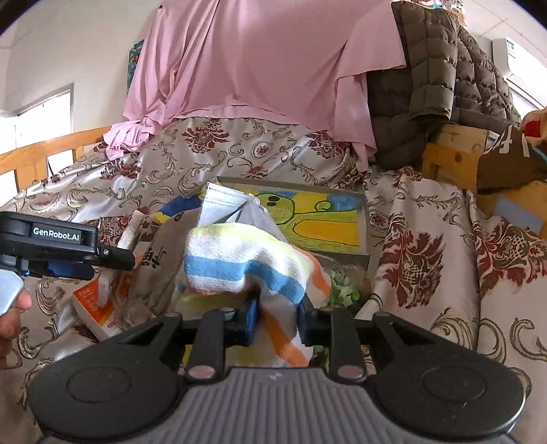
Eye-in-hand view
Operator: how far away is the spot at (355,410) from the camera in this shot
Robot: approximately 0.042 metres
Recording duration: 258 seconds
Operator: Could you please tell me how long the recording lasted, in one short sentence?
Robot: The recording lasted 258 seconds.
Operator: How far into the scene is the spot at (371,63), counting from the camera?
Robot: approximately 0.620 metres
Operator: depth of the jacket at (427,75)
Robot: approximately 0.485 metres
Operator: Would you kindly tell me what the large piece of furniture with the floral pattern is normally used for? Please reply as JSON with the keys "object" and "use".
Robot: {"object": "sofa", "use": "sitting and relaxing on"}
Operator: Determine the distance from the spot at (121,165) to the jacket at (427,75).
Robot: approximately 0.874 metres
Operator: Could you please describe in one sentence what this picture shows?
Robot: A black robotic gripper is in front of a sofa with a floral pattern, which is covered with a pile of clothes and fabrics, including a pink cloth draped over the back.
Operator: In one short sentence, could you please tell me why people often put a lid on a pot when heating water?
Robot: A lid keeps the heat in, so the water boils faster.
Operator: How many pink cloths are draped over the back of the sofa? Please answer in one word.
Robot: One
